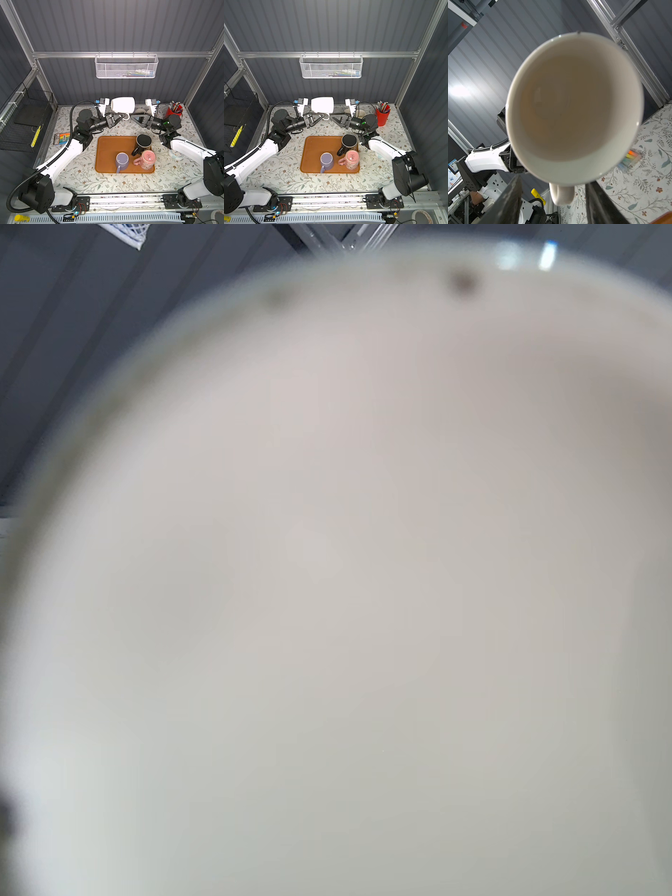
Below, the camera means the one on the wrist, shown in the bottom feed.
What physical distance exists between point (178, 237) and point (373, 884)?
60.9 cm

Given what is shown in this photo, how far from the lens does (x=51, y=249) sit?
471 millimetres

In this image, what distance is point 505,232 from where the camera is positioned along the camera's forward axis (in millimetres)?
621

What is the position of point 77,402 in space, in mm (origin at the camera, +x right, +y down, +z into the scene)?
(-283, -164, 608)

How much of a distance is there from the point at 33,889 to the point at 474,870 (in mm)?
47

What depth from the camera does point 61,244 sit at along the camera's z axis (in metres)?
0.474

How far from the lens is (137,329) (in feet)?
1.923

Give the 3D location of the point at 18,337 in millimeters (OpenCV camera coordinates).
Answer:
(-286, -192, 510)

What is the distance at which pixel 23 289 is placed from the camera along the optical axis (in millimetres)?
481

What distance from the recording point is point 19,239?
0.450 m

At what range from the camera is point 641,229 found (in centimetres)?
55.6

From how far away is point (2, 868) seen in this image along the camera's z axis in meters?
0.056

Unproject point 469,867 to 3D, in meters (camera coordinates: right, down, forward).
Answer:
(0.016, 0.034, 0.053)

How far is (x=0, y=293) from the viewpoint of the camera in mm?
472
